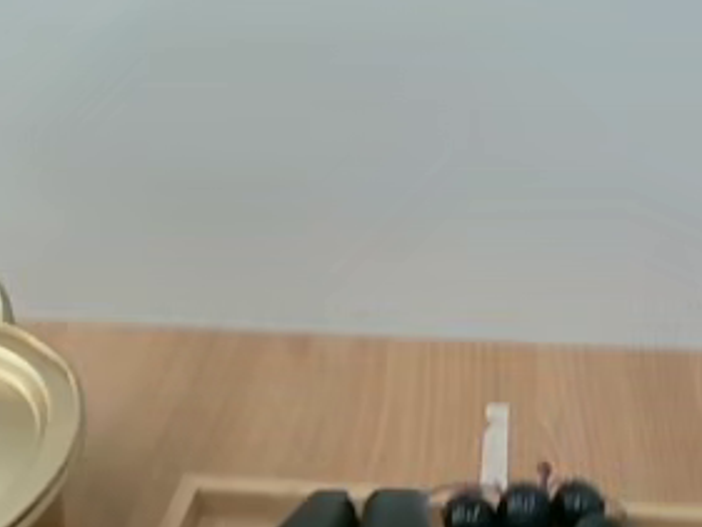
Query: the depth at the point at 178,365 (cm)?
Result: Around 53.2 cm.
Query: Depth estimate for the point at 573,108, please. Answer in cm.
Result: Looks like 46.2 cm.
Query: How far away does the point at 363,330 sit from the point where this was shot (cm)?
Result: The depth is 54.7 cm.
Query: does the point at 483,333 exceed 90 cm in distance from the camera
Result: No.
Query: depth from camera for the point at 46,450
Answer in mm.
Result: Roughly 360 mm from the viewpoint.
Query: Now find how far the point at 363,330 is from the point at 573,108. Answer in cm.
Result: Approximately 17.3 cm.
